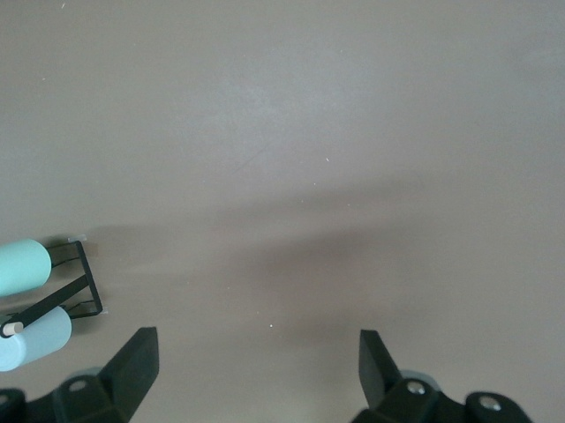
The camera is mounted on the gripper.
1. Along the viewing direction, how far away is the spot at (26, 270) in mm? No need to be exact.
451 mm
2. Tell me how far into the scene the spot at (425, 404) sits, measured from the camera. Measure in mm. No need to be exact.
97 mm
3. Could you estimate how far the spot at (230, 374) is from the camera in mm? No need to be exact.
614 mm
